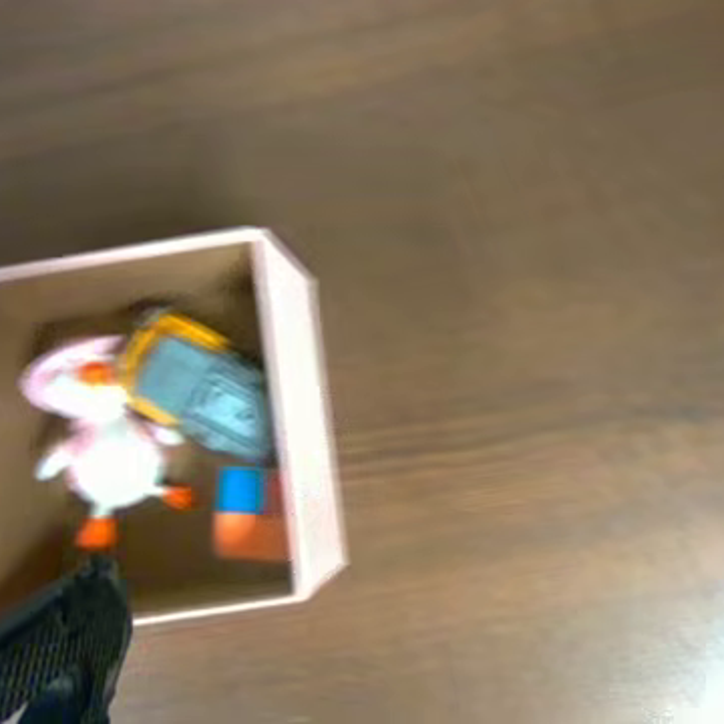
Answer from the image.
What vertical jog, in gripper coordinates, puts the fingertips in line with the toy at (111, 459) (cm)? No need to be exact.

down: 14 cm

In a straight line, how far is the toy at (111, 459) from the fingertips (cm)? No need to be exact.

34 cm

